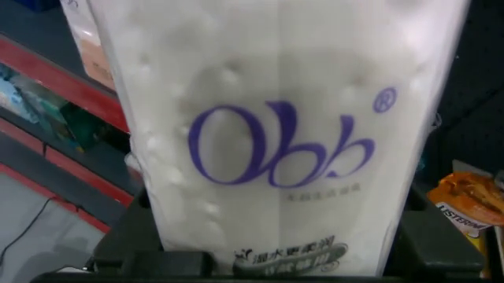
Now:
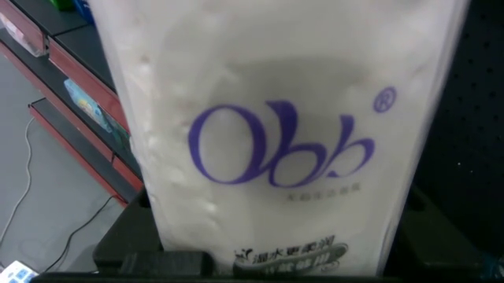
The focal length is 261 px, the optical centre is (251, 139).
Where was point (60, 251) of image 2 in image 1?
out of view
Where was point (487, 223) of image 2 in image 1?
hidden
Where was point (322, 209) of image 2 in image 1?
moved
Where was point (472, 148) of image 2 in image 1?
hidden
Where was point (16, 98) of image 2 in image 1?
out of view
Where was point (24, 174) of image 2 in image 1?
out of view
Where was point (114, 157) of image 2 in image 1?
[47, 149]
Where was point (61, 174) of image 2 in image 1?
out of view
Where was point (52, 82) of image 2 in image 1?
out of view
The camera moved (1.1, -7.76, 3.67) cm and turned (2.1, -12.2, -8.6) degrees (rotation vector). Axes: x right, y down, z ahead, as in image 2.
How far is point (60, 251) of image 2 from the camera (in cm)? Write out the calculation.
Match in image 1: out of view, so can't triangulate
Depth ≈ 107.7 cm
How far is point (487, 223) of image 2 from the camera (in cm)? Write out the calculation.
Match in image 1: hidden, so can't triangulate
Depth ≈ 39.3 cm
